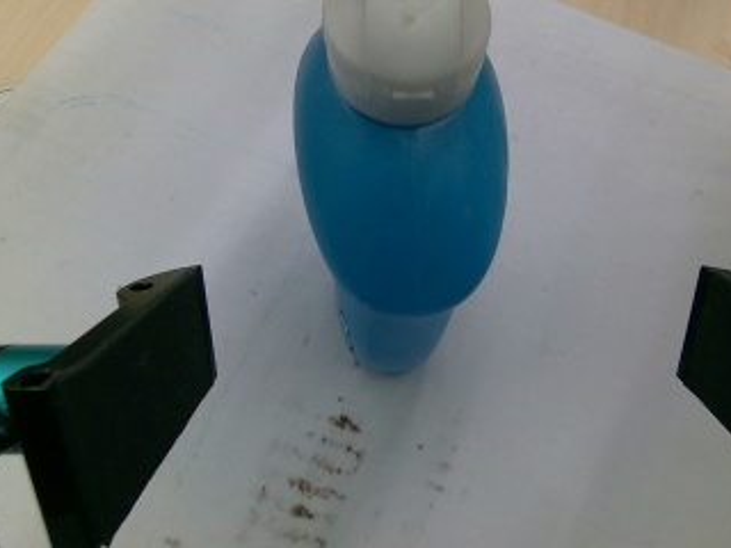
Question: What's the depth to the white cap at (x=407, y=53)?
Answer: approximately 91 mm

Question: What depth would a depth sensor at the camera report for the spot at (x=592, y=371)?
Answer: approximately 256 mm

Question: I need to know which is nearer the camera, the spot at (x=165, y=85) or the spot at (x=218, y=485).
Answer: the spot at (x=218, y=485)

